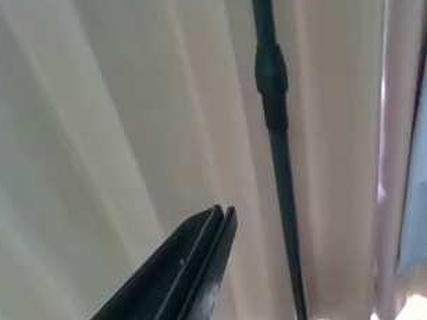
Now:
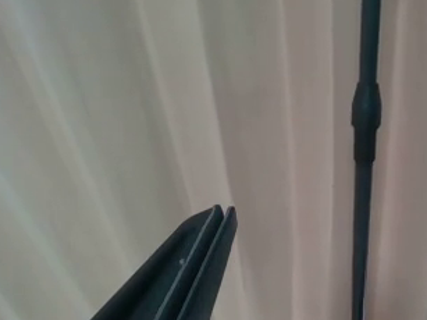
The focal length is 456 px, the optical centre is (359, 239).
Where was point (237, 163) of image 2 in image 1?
[143, 145]
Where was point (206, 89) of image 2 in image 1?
[91, 68]
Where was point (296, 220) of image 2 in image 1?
[220, 196]
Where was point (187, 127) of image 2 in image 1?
[78, 112]
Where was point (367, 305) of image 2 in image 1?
[308, 270]
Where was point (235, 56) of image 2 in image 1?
[117, 26]
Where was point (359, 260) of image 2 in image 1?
[290, 230]
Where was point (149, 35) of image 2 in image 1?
[8, 10]
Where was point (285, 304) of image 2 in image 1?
[224, 282]
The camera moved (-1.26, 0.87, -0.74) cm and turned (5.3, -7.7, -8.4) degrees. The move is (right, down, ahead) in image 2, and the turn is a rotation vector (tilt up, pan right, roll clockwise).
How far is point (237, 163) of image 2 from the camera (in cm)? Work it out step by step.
In image 1: (143, 145)
Lens distortion: small
With the camera's turn undone = (143, 145) rotated by (-5.3, 7.7, 8.4) degrees = (228, 168)
Parallax in x = 228 − 237 = -9 px, too small to triangulate
Estimated depth ≈ 79.8 cm
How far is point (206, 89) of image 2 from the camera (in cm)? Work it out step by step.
In image 1: (91, 68)
Lens distortion: small
With the camera's turn undone = (91, 68) rotated by (-5.3, 7.7, 8.4) degrees = (196, 94)
Parallax in x = 196 − 206 = -10 px
Pixels from centre = 196 − 359 = -163 px
Depth = (focal length × move right − pixels from centre × move ahead) / parallax = (456 × (-1.26) − (-163) × (-0.74)) / (-10) = (-574.56 − 120.62) / (-10) = -695.18 / (-10) = 69.5 cm
